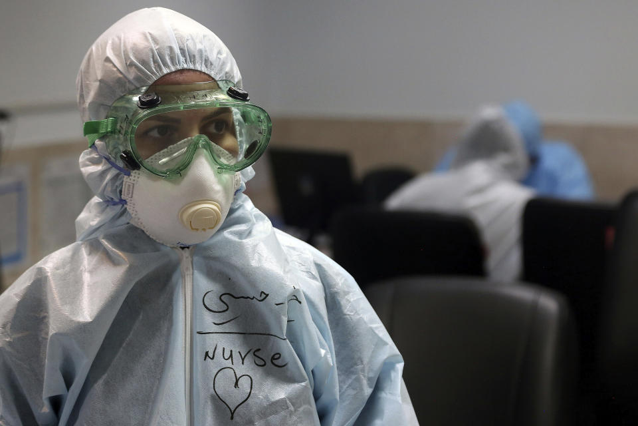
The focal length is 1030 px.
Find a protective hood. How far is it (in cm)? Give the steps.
Pixel: (129, 71)
Endpoints: (77, 237), (175, 13)
Span in pixels = sqrt((175 - 77)^2 + (237 - 13)^2) = 244 px
Physical span: about 25.8 cm
Distance = focal length * physical span / span in pixels = 1030 * 25.8 / 244 = 108.9 cm
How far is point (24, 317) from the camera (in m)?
1.104
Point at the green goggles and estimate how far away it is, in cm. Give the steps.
Pixel: (183, 127)
Endpoints: (84, 130), (271, 126)
Span in pixels = sqrt((271 - 84)^2 + (130 - 126)^2) = 187 px
Physical span: about 19.8 cm
Distance = focal length * physical span / span in pixels = 1030 * 19.8 / 187 = 109.1 cm
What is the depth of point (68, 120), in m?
2.416
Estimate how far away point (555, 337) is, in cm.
152.6
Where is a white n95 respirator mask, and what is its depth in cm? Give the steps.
Pixel: (181, 201)
Endpoints: (128, 210), (238, 186)
Span in pixels = sqrt((238 - 128)^2 + (210 - 186)^2) = 113 px
Physical span: about 11.9 cm
Distance = focal length * physical span / span in pixels = 1030 * 11.9 / 113 = 108.5 cm
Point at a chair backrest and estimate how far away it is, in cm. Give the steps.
Pixel: (570, 257)
Endpoints: (555, 199), (593, 364)
Span in pixels = sqrt((593 - 555)^2 + (364 - 199)^2) = 169 px
Physical span: about 37.8 cm
Distance = focal length * physical span / span in pixels = 1030 * 37.8 / 169 = 230.4 cm
